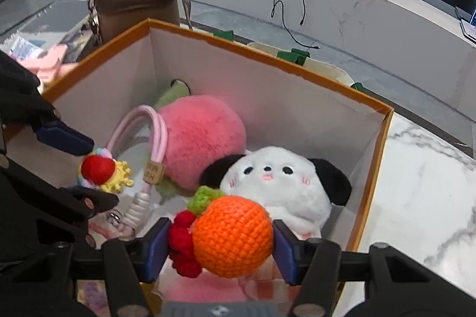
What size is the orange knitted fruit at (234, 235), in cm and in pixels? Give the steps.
Actual size ≈ 3.6 cm
Edges: (204, 267), (261, 207)
Size in pixels = √((261 - 204)² + (267 - 207)²) = 83 px
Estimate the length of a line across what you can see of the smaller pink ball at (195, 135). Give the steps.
Actual size ≈ 7.1 cm
Edges: (163, 160), (231, 109)
Size in pixels = √((231 - 163)² + (160 - 109)²) = 85 px
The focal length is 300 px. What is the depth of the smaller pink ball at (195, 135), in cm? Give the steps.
Distance = focal length · actual size / size in pixels = 300 · 7.1 / 85 = 25.1 cm
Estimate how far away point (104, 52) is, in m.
0.217
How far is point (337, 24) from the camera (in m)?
1.109
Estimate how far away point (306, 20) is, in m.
1.177
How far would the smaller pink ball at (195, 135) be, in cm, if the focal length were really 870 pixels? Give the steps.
Distance = focal length · actual size / size in pixels = 870 · 7.1 / 85 = 72.7 cm
